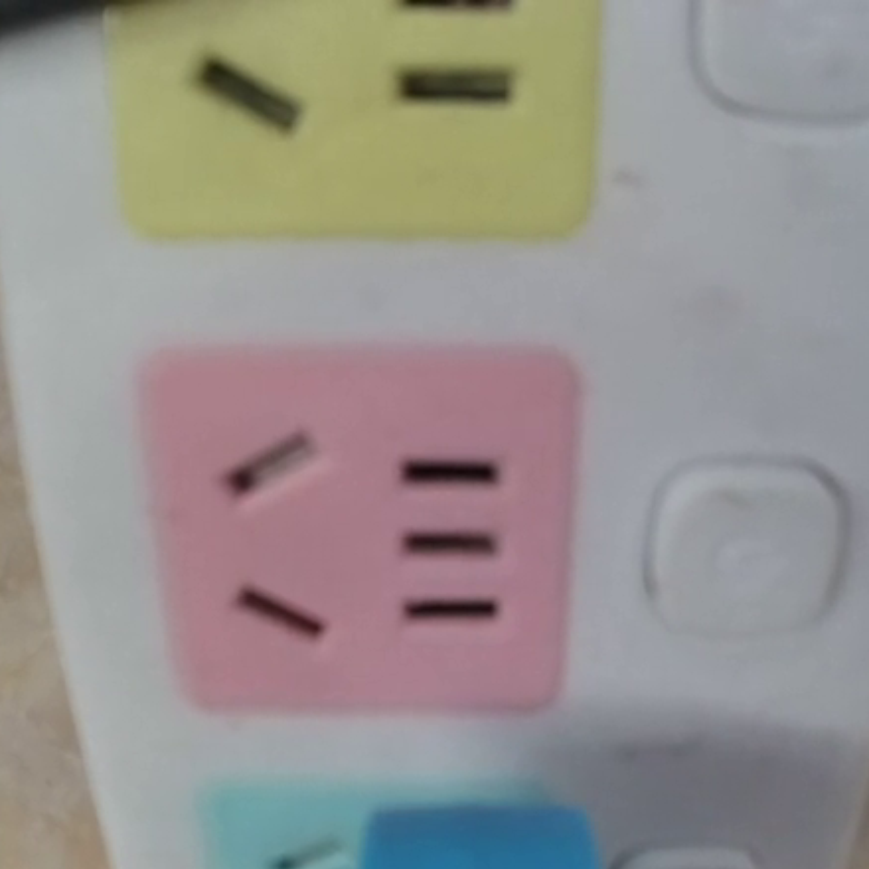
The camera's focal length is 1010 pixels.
1. Where is the pink socket at (360, 532) relative to the white button in the image, left or right?
left
2. Measured against the white power strip, does the yellow socket at (358, 119) sit left or right in the frame?
left
3. Consider the green socket at (267, 860). Is the white button to its right or its left in the image?
right
4. Is the pink socket at (360, 532) less than 2cm in width? (yes/no)
no
5. which way does the green socket at (267, 860) move in the image to get to the white power strip, up or down?
up
